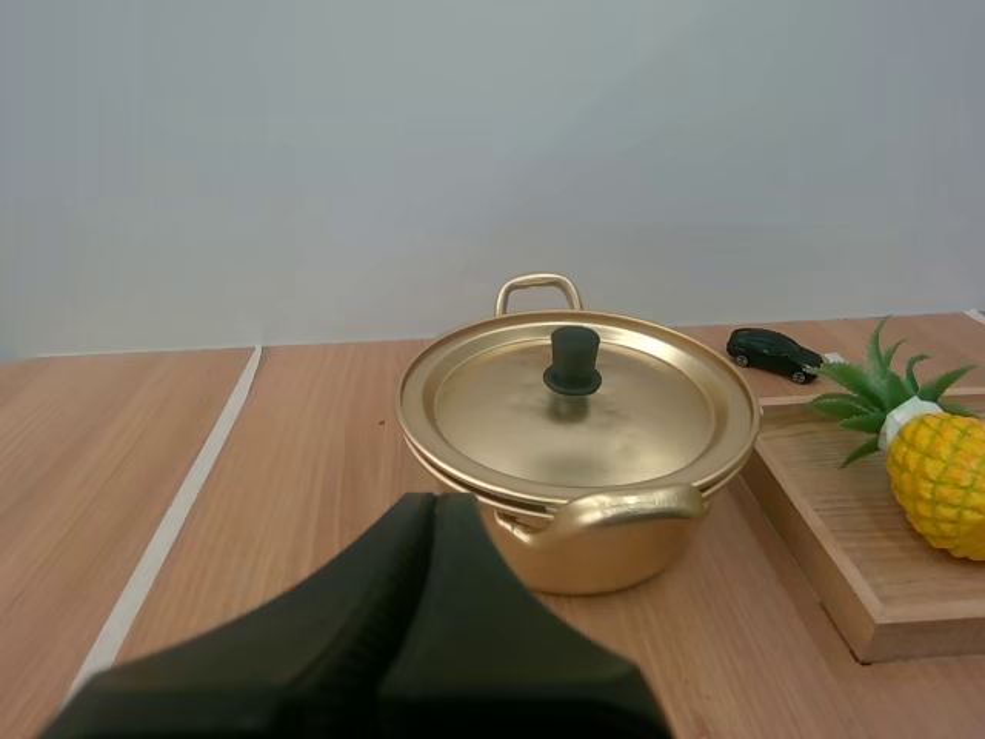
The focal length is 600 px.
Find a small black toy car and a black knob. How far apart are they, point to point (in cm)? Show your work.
Small black toy car: pixel (774, 351), depth ≈ 43.5 cm
Black knob: pixel (573, 361), depth ≈ 27.6 cm
Gap in the image plane ≈ 16.6 cm
Depth gap = 43.5 − 27.6 = 15.9 cm
Total distance = √(gap in the image plane² + depth gap²) = √(16.6² + 15.9²) = 23.0 cm
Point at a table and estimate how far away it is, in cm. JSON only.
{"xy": [94, 461], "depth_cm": 36.5}
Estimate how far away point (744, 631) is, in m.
0.26
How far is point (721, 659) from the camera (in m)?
0.24
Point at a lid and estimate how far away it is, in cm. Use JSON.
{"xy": [656, 416], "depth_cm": 27.3}
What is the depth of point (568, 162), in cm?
43.5
